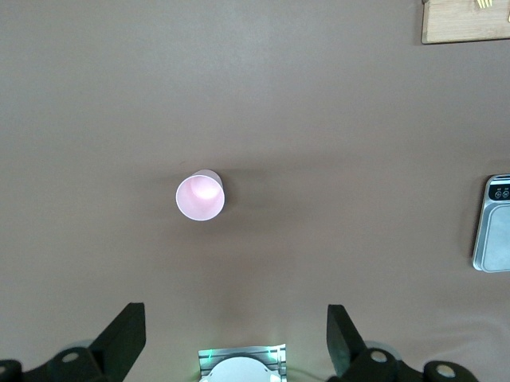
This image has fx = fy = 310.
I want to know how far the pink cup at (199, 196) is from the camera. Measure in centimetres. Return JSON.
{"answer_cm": 55.2}
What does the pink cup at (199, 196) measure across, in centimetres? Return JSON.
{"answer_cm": 7.9}
